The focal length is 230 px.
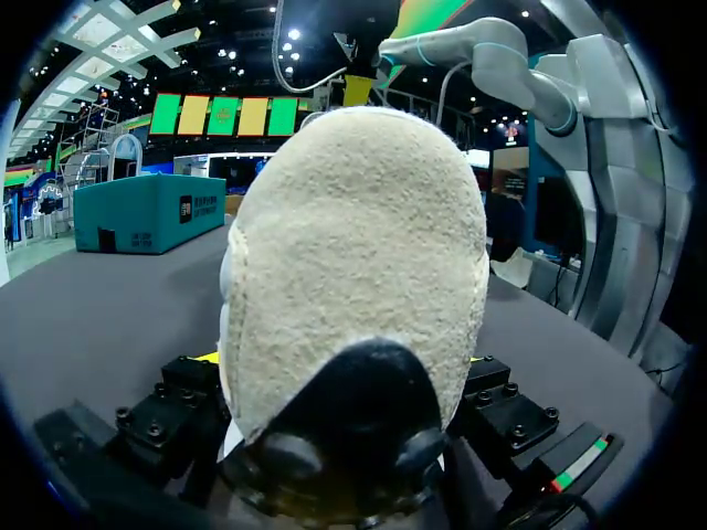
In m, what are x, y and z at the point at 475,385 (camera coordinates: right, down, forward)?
(0.044, 0.041, 0.062)

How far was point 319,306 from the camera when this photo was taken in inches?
1.79

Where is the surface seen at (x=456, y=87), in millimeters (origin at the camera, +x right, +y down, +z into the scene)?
(2195, -3495, 3247)

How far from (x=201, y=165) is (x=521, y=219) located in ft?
18.84

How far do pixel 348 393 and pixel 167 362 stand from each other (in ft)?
0.47

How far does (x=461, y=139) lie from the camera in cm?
225.3

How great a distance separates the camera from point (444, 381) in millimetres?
46

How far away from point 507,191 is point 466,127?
1237mm

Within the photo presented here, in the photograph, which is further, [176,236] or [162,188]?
[176,236]

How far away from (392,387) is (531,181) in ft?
8.90

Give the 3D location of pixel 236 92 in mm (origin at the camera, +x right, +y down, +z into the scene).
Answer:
(-2260, -3575, 3480)

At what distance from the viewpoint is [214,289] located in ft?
0.74

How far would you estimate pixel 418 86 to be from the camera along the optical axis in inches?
151.78

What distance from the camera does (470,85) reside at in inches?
126.46

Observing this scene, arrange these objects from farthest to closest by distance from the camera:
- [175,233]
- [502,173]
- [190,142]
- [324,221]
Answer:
[190,142] > [502,173] > [175,233] > [324,221]

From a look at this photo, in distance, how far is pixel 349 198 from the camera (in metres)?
0.05

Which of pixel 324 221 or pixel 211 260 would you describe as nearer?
pixel 324 221

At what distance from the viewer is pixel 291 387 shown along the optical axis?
0.04 metres

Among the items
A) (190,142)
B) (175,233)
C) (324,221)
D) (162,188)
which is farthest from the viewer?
(190,142)

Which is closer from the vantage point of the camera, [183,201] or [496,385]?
[496,385]

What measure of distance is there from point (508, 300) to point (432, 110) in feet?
8.67

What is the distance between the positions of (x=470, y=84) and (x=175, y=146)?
6.26m

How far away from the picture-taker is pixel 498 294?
286 millimetres
